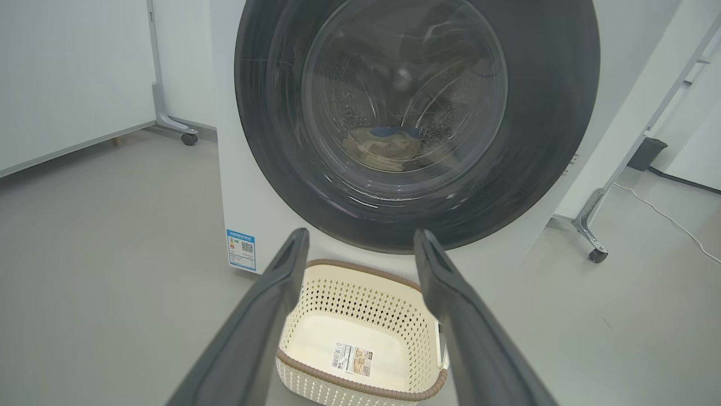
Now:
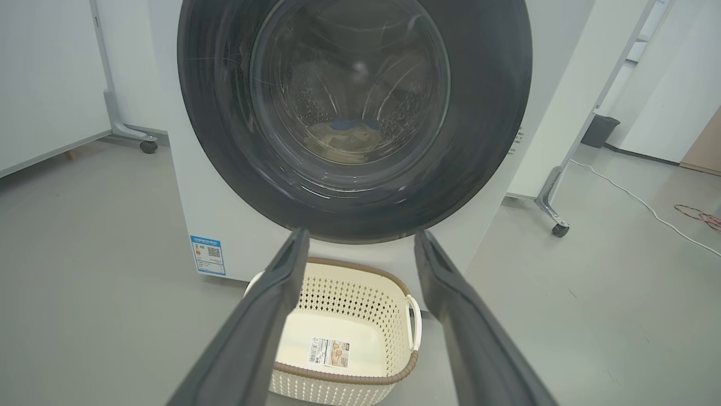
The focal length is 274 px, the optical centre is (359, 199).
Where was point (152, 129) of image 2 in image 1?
[198, 124]
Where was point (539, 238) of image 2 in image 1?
[575, 263]
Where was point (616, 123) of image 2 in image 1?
[663, 146]
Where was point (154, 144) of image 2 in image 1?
[195, 137]
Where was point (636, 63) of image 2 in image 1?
[690, 84]
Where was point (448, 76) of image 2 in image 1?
[503, 90]
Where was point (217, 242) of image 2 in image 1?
[252, 238]
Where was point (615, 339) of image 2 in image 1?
[652, 378]
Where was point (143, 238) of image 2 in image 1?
[180, 226]
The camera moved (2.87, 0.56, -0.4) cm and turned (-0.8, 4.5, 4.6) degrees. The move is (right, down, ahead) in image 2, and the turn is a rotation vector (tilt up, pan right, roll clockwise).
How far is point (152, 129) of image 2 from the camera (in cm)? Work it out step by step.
Same point in image 1: (198, 124)
Lens distortion: small
Without the rotation = (198, 124) rotated by (0.8, -4.5, -4.6) degrees = (161, 131)
Disparity in x = 161 - 152 = 9 px, too small to triangulate
Estimated depth ~ 120.7 cm
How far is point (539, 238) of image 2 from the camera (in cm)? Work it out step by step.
Same point in image 1: (575, 263)
Lens distortion: small
Without the rotation = (575, 263) rotated by (0.8, -4.5, -4.6) degrees = (546, 240)
Disparity in x = 546 - 539 = 7 px, too small to triangulate
Estimated depth ~ 107.1 cm
